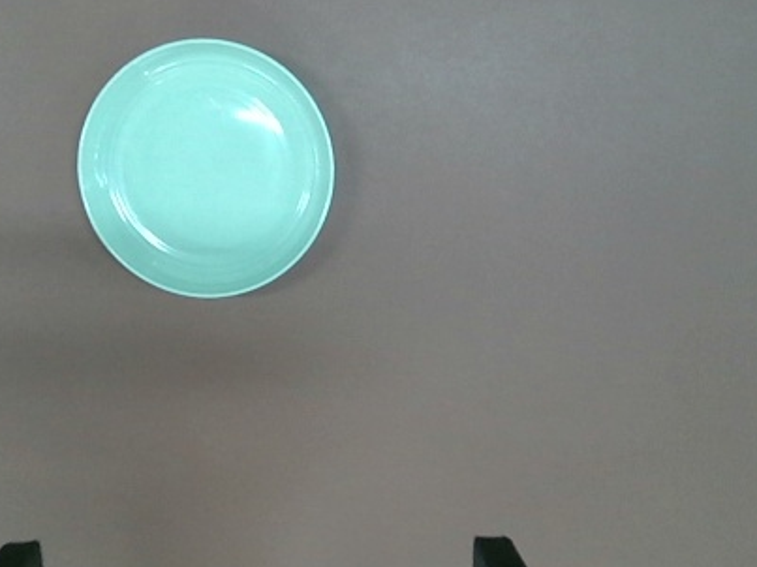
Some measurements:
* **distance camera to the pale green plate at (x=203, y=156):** 58.1 centimetres
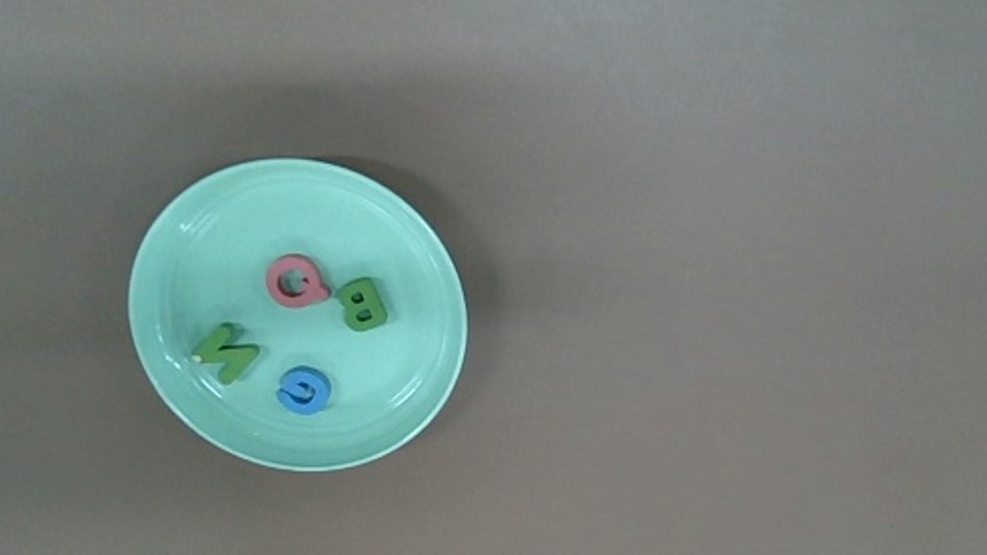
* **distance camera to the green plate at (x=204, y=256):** 46.5 centimetres
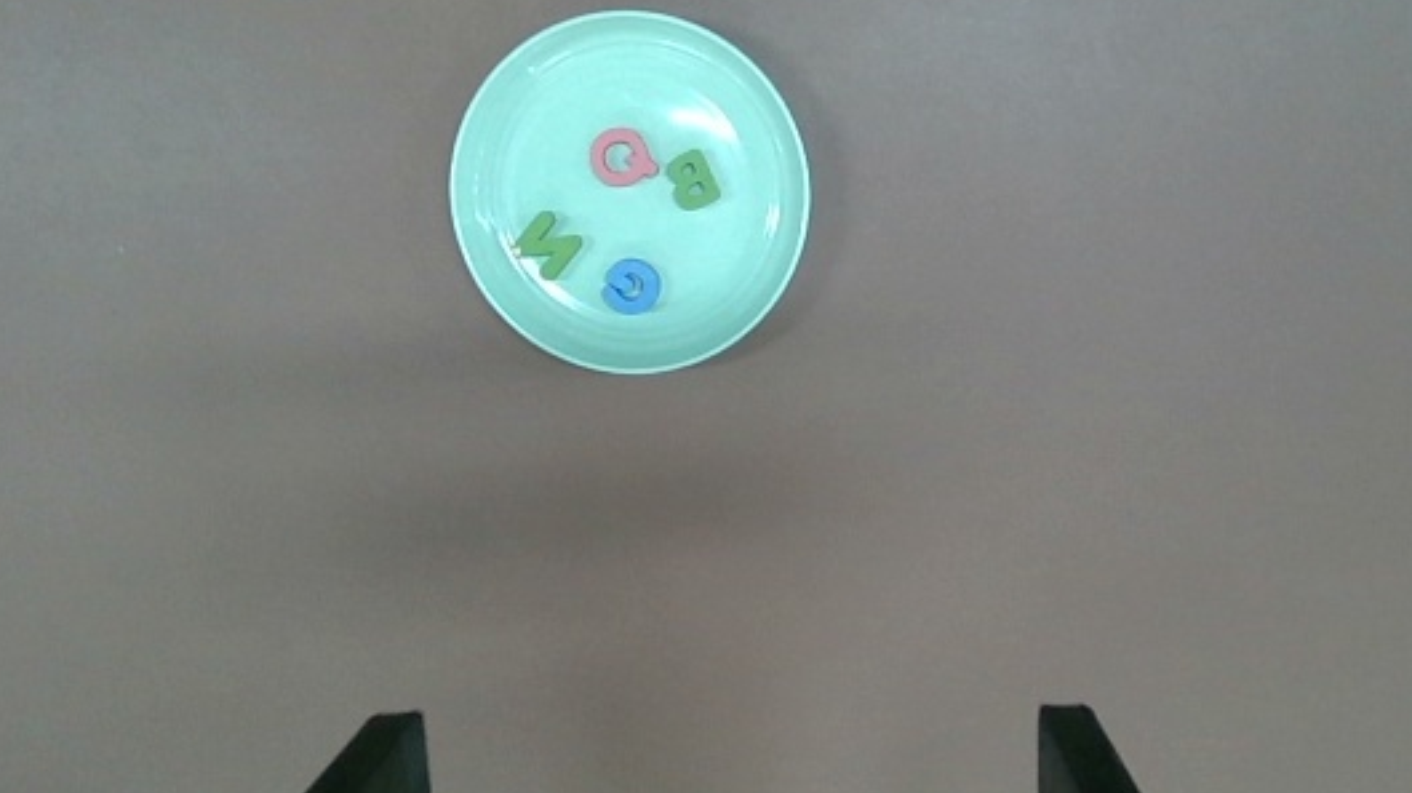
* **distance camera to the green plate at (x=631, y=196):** 59.0 centimetres
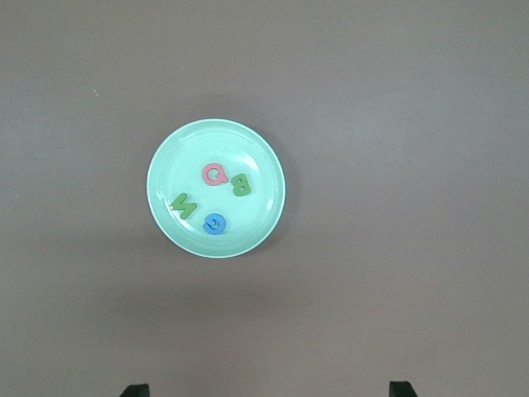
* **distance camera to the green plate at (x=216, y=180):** 59.7 centimetres
